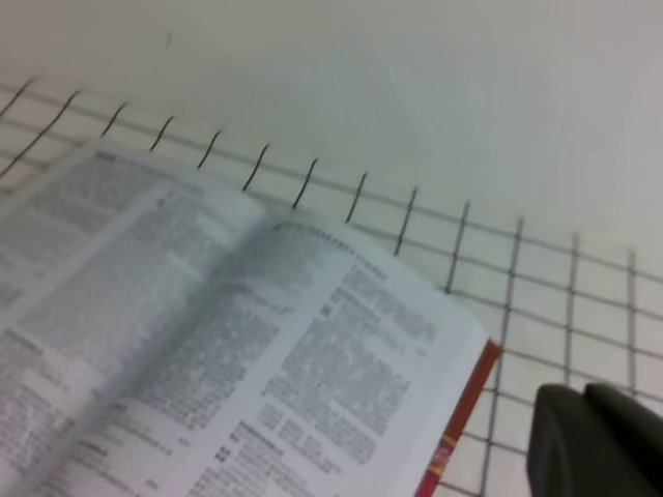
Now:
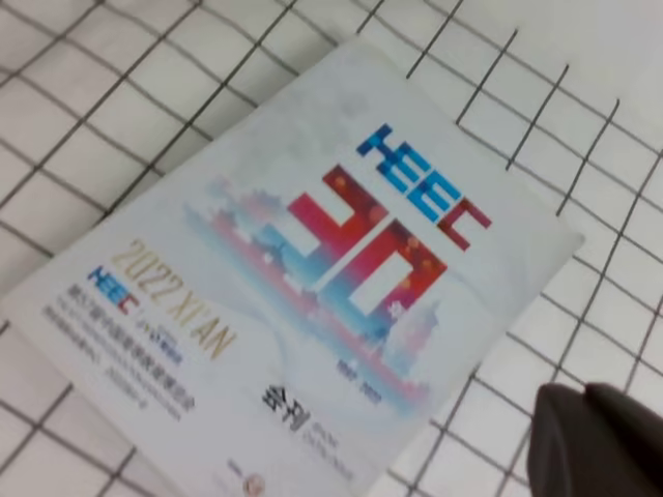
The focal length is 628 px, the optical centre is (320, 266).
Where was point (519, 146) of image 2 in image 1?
[453, 266]
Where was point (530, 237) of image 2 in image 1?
[487, 341]
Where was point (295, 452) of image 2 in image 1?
out of view
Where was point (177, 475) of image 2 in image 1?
out of view
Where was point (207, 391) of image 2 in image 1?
out of view
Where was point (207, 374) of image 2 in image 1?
out of view
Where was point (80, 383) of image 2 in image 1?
out of view
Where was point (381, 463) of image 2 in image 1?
out of view
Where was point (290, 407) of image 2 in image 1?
out of view
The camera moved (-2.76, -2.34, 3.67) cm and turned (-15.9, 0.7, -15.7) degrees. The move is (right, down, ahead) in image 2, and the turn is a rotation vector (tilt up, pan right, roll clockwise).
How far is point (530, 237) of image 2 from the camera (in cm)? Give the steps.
In image 1: (487, 341)
Lens distortion: small
Corrected for the turn = (487, 341) rotated by (15.9, -0.7, 15.7) degrees = (476, 209)
Parallax in x = 476 - 530 = -54 px
Pixels from centre = 476 - 320 = 156 px
Depth = (focal length × move right - pixels from centre × move ahead) / parallax = (628 × (-2.76) - 156 × 3.67) / (-54) = (-1733.28 - 572.52) / (-54) = -2305.8 / (-54) = 42.7 cm
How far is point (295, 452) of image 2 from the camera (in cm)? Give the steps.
In image 1: out of view, so can't triangulate
Estimated depth ≈ 34.3 cm
